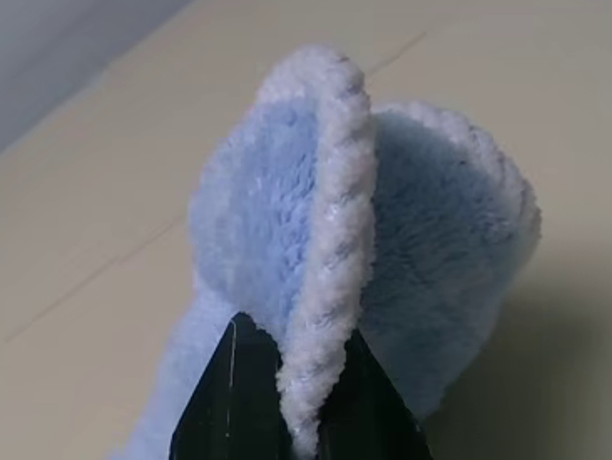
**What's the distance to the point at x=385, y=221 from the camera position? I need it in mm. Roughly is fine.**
Approx. 127 millimetres

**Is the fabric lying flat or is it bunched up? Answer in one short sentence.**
It is bunched up and folded.

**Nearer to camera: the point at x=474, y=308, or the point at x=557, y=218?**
The point at x=474, y=308

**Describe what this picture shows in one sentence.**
A soft, light blue fabric item with a fluffy white edge is bunched up at the dark jaws of a gripper, above a beige surface.

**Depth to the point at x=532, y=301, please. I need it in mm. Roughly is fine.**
Approx. 214 millimetres

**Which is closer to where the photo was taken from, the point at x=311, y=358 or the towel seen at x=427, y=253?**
The point at x=311, y=358

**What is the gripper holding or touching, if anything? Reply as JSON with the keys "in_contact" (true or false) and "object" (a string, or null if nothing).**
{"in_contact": true, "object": "light blue fluffy fabric with a white edge"}

